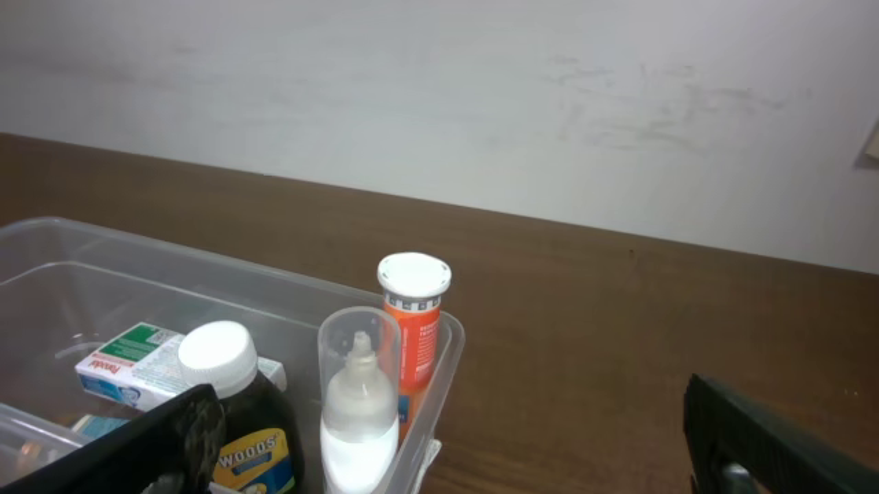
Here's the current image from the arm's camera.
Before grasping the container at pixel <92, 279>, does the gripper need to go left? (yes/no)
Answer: Yes
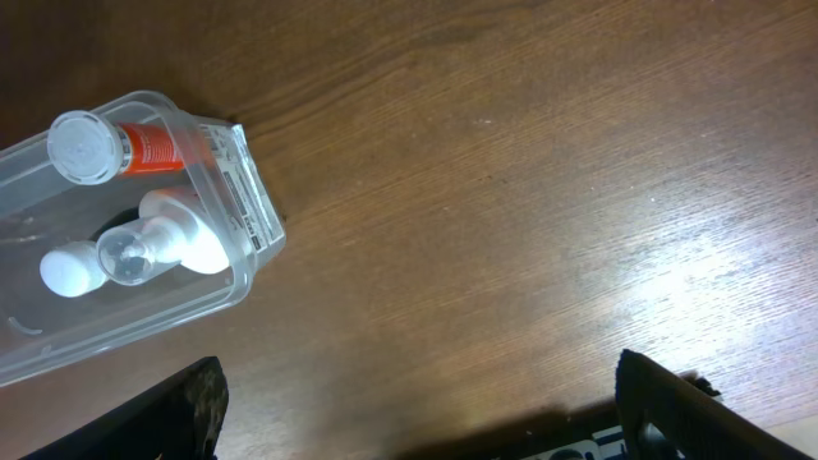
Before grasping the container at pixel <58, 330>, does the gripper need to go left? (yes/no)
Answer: Yes
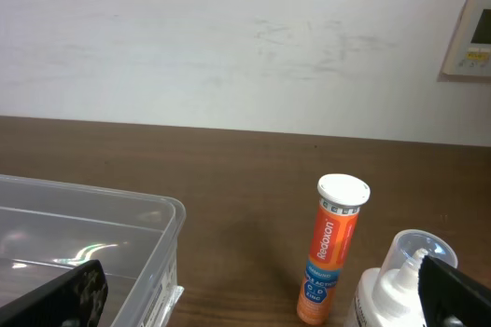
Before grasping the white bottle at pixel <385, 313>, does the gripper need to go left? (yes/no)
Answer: No
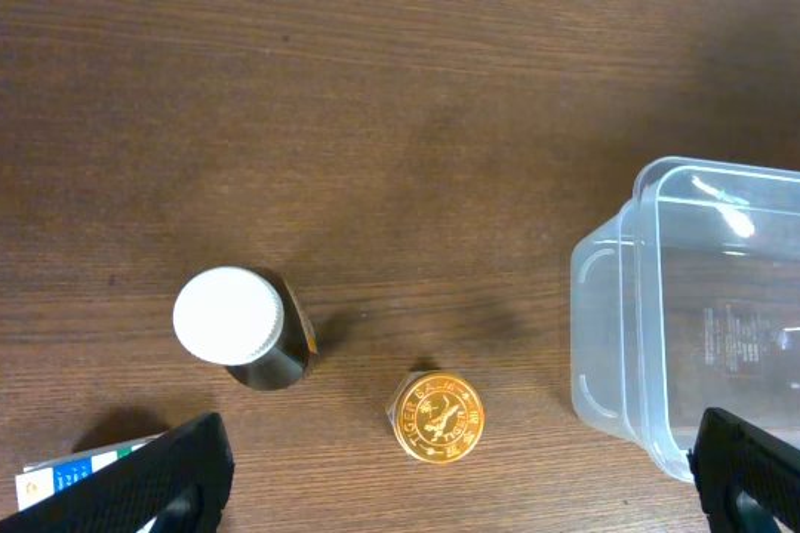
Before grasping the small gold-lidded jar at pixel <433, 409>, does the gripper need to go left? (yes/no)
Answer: Yes
